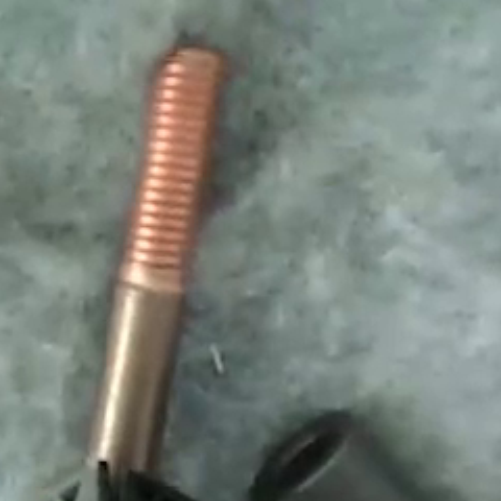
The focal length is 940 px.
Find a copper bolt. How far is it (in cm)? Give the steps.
Position in the image: (186, 84)
Edges: (119, 473), (194, 49)
Apparent size = sqrt((194 - 119)^2 + (473 - 49)^2) = 431 px
Actual size: about 5.4 cm
Distance from the camera = focal length * actual size / apparent size = 940 * 5.4 / 431 = 11.8 cm
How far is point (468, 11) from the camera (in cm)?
11.5
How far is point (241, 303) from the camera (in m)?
0.124
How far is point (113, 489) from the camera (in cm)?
12.3
